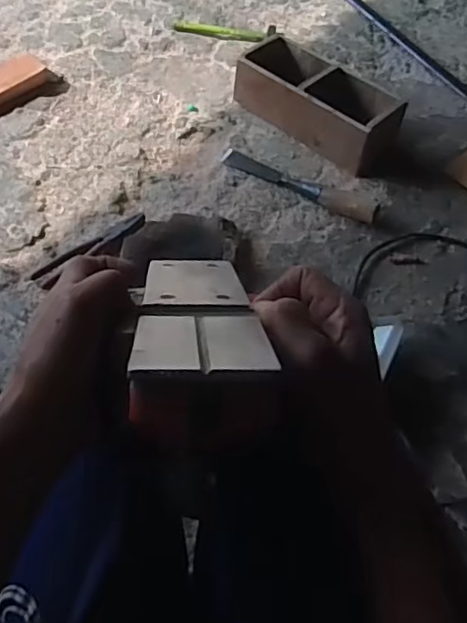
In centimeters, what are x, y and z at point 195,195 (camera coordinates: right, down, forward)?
(-6.6, -20.5, 100.0)

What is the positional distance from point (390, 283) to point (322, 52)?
24.80 inches

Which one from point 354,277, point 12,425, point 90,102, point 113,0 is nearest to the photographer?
point 12,425

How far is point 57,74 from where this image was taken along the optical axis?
1.139 m

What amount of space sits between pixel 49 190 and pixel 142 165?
169mm

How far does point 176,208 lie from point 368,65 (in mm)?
594

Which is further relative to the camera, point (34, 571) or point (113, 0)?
point (113, 0)

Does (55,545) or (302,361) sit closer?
(302,361)

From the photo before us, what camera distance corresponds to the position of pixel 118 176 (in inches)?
39.82

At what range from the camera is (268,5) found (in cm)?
137.3

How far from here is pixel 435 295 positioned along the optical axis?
3.017 feet

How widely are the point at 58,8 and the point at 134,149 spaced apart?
0.523 m

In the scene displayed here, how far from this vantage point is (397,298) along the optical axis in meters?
0.910

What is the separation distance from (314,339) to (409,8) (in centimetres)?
131.7

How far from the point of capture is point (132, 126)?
1.086 meters

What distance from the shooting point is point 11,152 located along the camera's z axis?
1014 mm

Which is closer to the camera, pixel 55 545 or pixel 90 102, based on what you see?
pixel 55 545

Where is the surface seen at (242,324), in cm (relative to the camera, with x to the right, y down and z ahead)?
(0.4, 0.4, 37.3)

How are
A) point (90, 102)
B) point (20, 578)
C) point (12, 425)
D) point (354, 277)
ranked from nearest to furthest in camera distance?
1. point (12, 425)
2. point (20, 578)
3. point (354, 277)
4. point (90, 102)

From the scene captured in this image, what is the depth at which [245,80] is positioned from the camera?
1.076 m

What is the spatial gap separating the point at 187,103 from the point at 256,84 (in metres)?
0.155

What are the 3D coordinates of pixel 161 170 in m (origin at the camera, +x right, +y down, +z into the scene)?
(-0.130, -0.259, 1.040)

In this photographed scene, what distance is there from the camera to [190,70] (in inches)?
47.21
